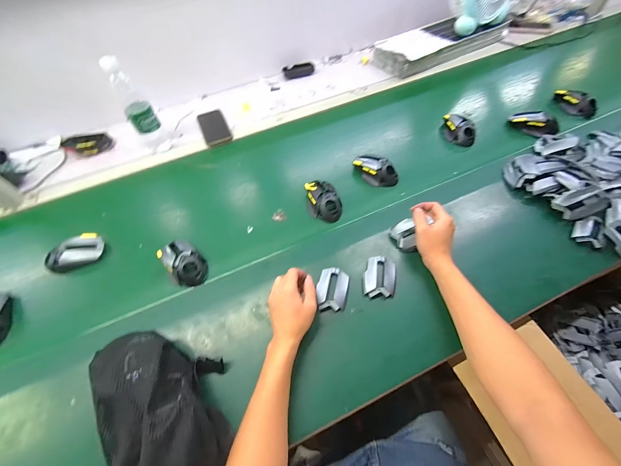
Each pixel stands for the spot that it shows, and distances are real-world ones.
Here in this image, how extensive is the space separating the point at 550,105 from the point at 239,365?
1025mm

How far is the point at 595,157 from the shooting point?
60.5 cm

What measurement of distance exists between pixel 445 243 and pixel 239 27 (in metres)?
1.073

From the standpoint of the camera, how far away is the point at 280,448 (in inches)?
13.97

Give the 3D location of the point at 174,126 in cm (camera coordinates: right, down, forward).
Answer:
(-40.3, -31.6, 79.4)

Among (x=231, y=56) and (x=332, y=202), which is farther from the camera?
(x=231, y=56)

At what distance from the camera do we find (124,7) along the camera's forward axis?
0.829 m

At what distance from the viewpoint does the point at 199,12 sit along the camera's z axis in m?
0.941

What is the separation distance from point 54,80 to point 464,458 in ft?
4.485

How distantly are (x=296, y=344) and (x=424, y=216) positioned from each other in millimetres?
324

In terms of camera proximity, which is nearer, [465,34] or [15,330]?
[15,330]

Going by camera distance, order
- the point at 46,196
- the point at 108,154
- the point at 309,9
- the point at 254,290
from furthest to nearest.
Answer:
1. the point at 309,9
2. the point at 108,154
3. the point at 46,196
4. the point at 254,290

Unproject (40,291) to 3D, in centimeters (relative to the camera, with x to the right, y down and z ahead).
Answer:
(-53.5, 11.6, 53.0)

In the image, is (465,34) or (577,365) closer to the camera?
(577,365)

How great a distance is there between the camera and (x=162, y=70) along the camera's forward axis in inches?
37.28

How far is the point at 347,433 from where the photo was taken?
49.8 cm

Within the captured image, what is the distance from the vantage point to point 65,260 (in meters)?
0.539

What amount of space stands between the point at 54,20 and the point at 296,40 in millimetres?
737

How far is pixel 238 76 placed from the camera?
1070 millimetres

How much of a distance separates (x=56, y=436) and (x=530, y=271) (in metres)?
0.840

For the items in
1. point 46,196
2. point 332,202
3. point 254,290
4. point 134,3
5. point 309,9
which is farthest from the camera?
point 309,9

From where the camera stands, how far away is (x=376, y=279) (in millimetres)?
490

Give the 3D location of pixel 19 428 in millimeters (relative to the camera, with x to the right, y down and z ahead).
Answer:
(-446, 300, 411)
